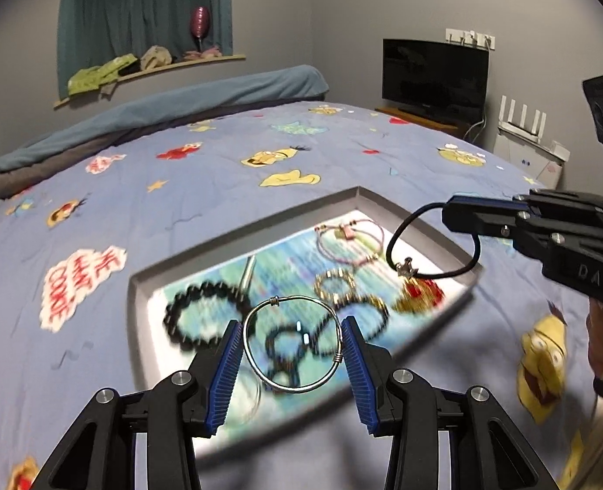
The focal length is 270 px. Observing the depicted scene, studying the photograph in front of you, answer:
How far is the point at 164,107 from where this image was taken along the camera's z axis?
0.878 metres

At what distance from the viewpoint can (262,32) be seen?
1.784m

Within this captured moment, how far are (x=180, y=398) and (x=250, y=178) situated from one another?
0.427 meters

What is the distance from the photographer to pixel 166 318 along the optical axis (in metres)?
0.224

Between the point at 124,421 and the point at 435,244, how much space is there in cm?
28.7

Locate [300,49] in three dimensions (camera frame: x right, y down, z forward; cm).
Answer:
(0.8, -185.2, 204.9)

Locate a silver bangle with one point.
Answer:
(319, 377)

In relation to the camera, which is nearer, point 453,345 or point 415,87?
point 453,345

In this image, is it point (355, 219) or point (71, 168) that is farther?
point (71, 168)

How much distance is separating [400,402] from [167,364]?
0.632 ft

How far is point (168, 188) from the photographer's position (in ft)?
1.511

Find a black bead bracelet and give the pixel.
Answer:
(202,317)

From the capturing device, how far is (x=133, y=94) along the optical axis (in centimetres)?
152.8

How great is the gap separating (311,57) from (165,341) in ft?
8.834

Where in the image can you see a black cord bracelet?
(446,275)

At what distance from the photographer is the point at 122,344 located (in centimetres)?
19.9

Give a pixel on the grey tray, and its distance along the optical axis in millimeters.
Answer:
(140, 321), 208 millimeters

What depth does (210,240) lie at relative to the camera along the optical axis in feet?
0.876

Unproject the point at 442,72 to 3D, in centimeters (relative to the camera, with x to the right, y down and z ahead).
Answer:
(78.7, -97.2, 112.0)

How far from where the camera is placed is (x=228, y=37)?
169.6 centimetres

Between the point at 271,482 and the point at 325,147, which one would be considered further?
the point at 325,147

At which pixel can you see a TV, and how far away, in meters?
[436,81], 1.181 meters
